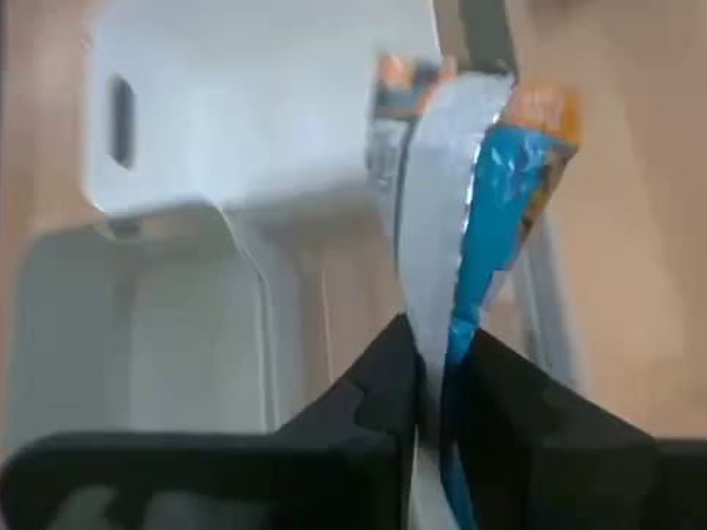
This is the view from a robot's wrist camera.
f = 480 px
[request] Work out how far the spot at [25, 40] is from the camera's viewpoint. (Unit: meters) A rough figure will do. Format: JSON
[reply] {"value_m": 0.44}
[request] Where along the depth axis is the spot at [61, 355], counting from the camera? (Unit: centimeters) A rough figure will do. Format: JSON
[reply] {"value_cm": 29}
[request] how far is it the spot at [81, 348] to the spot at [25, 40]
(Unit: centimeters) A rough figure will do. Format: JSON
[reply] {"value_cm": 31}
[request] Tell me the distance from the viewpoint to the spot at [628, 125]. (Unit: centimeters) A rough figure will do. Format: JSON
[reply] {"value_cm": 24}
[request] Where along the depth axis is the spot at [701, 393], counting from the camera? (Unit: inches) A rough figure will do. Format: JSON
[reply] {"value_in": 8}
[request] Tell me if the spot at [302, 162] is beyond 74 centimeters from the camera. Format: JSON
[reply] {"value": false}
